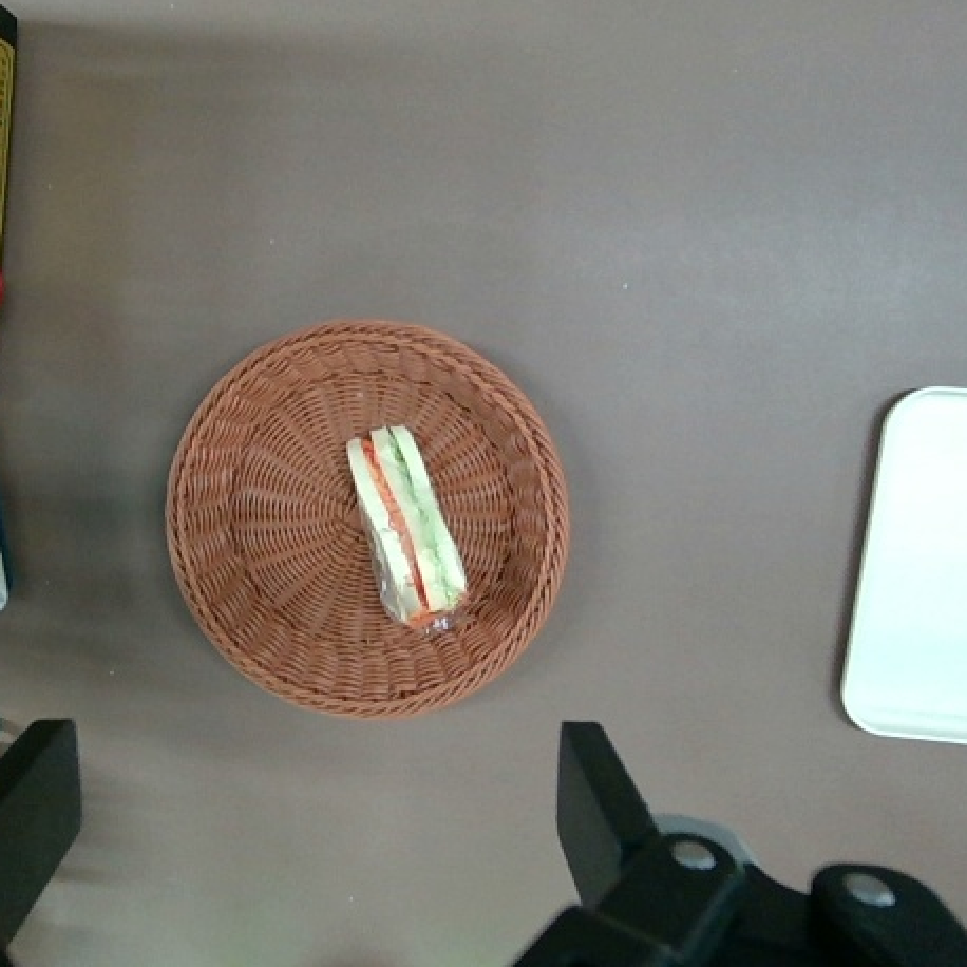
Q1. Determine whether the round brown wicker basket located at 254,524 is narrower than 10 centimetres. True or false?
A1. false

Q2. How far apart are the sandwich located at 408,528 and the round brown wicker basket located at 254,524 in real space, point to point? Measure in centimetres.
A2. 13.6 centimetres

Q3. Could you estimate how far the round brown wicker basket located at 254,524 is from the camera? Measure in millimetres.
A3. 646 millimetres

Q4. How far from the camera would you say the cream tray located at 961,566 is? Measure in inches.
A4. 23.6 inches

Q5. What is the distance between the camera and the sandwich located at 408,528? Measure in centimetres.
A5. 58.1 centimetres

